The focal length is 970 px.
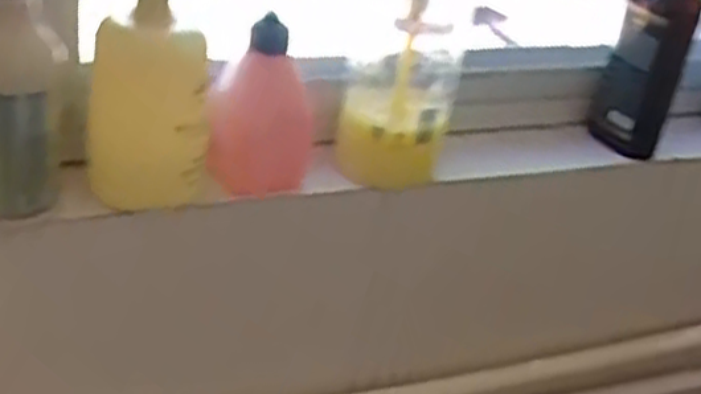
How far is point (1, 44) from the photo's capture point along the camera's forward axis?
63.0 cm

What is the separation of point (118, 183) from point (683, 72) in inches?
24.01

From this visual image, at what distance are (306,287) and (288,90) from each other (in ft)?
0.894

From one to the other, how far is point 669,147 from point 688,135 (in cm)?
3.0

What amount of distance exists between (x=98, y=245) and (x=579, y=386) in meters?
0.541

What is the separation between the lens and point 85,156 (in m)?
0.710

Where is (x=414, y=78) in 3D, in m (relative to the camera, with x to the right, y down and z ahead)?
(0.053, -0.098, 0.810)

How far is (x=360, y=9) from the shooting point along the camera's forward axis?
823 millimetres

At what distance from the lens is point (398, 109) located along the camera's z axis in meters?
0.795

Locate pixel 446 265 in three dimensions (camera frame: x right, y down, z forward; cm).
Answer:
(10.0, 7.1, 102.1)

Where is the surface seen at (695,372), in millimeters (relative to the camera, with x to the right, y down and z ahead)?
(384, 196, 1099)

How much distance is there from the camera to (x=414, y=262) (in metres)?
0.984

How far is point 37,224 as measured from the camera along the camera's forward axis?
0.683 meters

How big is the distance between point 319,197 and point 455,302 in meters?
0.333

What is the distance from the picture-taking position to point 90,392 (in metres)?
0.831

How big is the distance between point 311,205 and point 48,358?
10.08 inches

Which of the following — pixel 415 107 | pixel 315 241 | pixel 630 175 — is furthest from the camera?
pixel 630 175

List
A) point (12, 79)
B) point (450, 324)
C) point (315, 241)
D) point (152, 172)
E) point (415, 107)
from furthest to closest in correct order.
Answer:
point (450, 324)
point (315, 241)
point (415, 107)
point (152, 172)
point (12, 79)

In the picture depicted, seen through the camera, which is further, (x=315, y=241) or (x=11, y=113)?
(x=315, y=241)

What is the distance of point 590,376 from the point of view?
1030 millimetres

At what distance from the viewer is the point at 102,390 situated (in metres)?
0.834

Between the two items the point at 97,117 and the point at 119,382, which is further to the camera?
the point at 119,382

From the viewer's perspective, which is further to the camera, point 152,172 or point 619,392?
point 619,392
